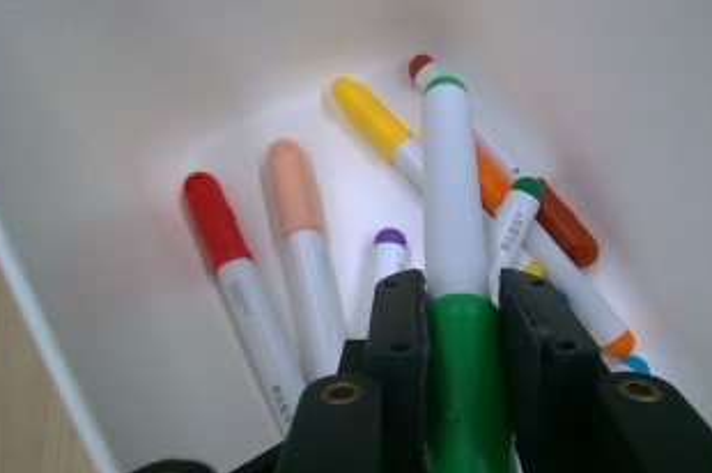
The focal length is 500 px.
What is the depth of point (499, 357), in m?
0.097
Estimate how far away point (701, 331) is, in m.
0.213
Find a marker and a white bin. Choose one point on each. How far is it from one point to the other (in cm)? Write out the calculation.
Marker: pixel (274, 363), depth ≈ 20.4 cm
White bin: pixel (703, 115), depth ≈ 16.8 cm
Offset across the image ≈ 18.0 cm
Depth offset = 20.4 − 16.8 = 3.6 cm
Total distance = √(offset across the image² + depth offset²) = √(18.0² + 3.6²) = 18.4 cm
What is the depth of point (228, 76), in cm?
21.0
